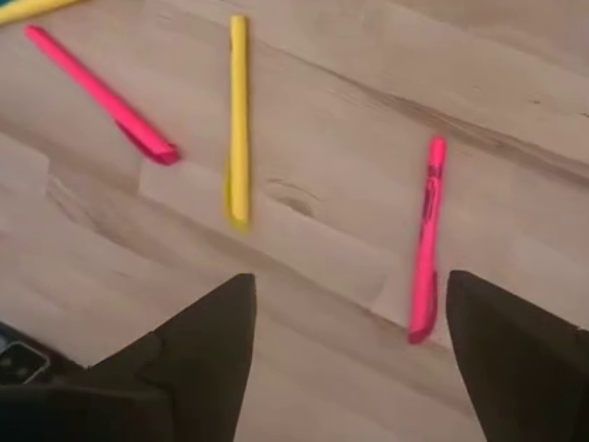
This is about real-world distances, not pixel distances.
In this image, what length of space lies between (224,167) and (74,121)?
0.400ft

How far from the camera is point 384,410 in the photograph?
34.6 cm

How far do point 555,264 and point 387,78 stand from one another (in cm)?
14.8

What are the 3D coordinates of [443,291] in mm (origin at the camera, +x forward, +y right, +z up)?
(294, 97, -45)

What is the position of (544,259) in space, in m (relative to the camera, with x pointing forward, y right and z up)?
(0.267, 0.149, -0.023)

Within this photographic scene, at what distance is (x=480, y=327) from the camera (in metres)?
0.087

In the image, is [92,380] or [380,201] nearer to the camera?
[92,380]

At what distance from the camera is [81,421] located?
3.7 centimetres

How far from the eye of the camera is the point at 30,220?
390 mm

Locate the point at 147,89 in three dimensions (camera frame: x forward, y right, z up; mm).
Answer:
(310, -98, 88)

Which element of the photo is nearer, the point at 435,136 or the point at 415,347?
the point at 435,136

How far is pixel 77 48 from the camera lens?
0.315 metres

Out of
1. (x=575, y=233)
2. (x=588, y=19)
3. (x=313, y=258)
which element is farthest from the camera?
(x=313, y=258)

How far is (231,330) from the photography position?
3.18 inches

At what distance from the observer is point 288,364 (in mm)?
359

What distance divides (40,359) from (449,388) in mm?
359

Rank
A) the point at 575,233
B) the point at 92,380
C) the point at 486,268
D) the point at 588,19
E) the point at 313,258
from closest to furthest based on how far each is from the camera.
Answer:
1. the point at 92,380
2. the point at 588,19
3. the point at 575,233
4. the point at 486,268
5. the point at 313,258

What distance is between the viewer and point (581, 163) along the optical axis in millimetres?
242

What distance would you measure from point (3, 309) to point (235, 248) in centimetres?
26.8

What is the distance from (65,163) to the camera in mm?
355

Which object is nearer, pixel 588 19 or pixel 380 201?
pixel 588 19

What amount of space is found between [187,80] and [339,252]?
0.151 meters

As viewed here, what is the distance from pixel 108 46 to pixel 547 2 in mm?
265
